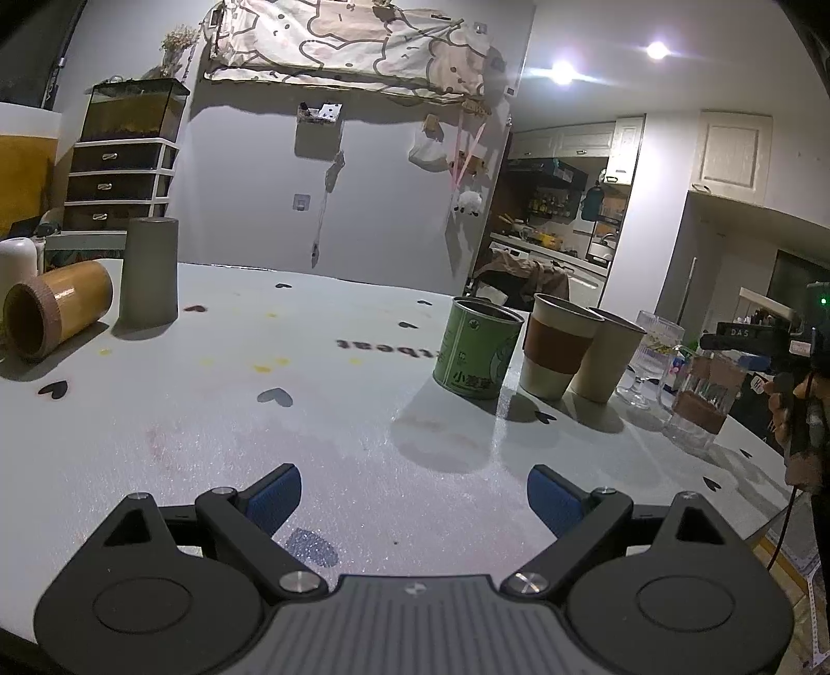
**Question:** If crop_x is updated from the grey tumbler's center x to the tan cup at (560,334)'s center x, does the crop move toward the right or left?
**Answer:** right

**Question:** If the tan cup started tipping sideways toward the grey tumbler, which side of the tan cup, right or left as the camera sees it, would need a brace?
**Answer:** left

